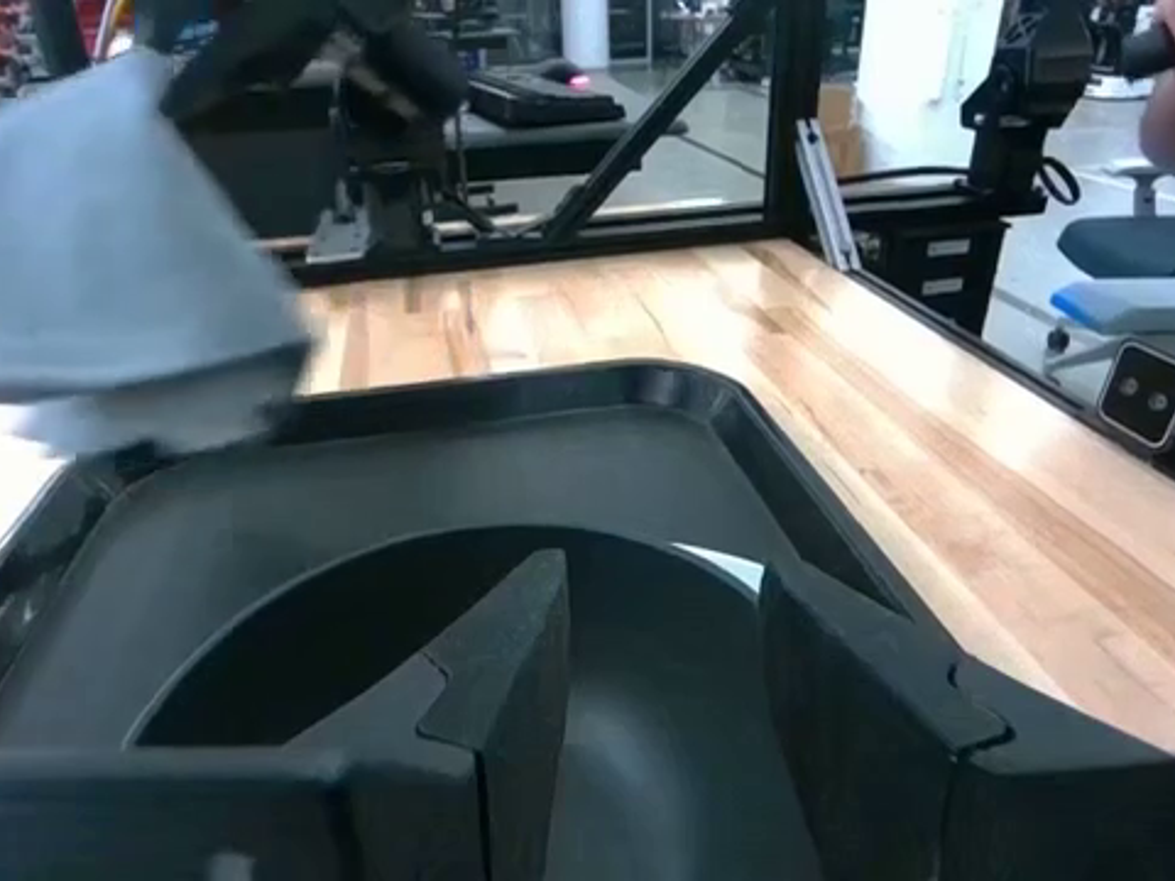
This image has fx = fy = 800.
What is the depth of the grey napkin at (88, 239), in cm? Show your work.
Real size ≈ 13.0 cm
Opposite edges: (28, 98), (179, 449)
Size in the image = √((179 - 28)² + (449 - 98)²) = 382 px
Depth = focal length × real size / size in the image = 800 × 13.0 / 382 = 27.2 cm
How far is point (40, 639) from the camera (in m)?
0.312
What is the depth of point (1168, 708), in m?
0.270
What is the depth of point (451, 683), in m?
0.068
